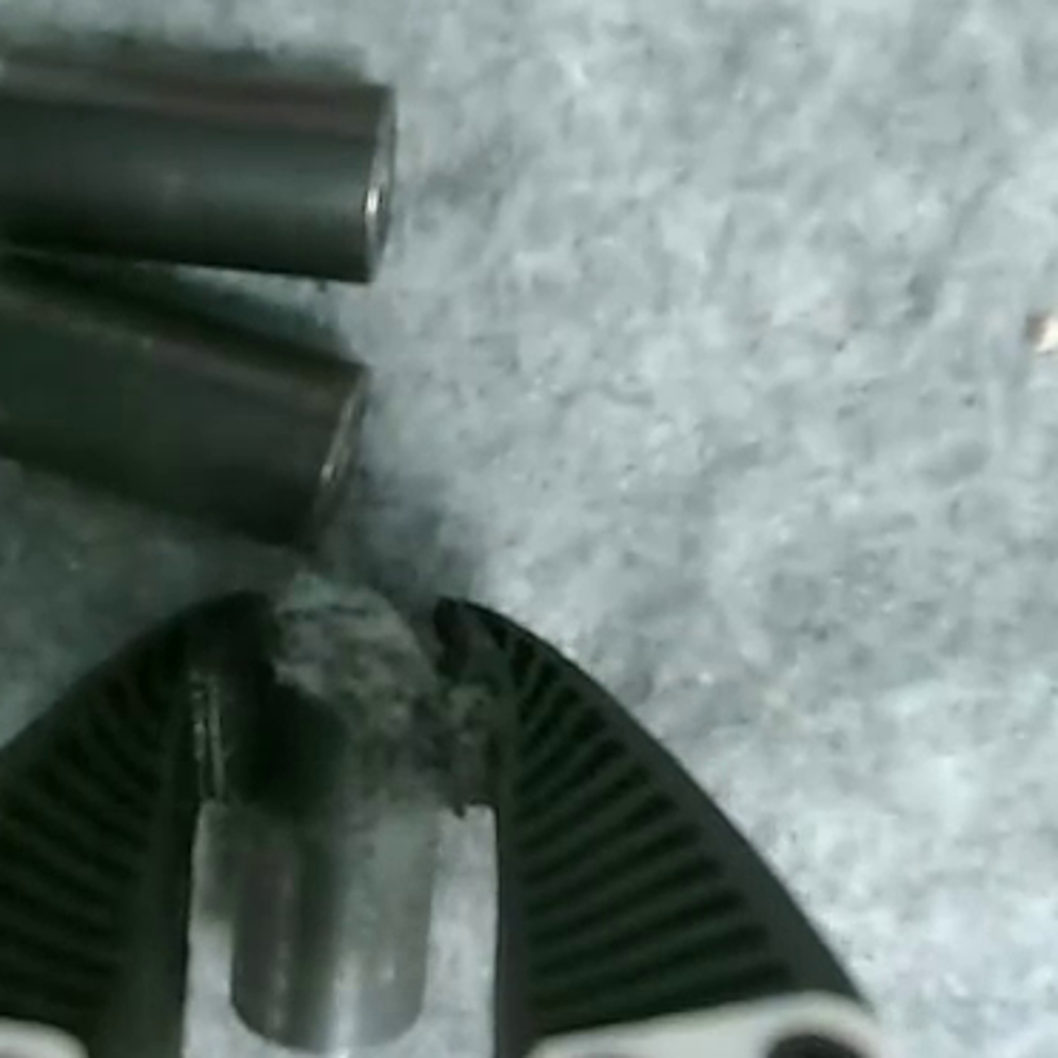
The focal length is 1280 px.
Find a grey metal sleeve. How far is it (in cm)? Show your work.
Location: (260, 175)
Edges: (178, 262), (192, 74)
Span in the image = sqrt((192 - 178)^2 + (262 - 74)^2) = 189 px
Actual span ≈ 1.6 cm
Depth = focal length * actual span / span in the image = 1280 * 1.6 / 189 = 10.8 cm
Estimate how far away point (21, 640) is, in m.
0.118
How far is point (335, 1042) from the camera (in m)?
0.104
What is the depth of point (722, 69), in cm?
11.8
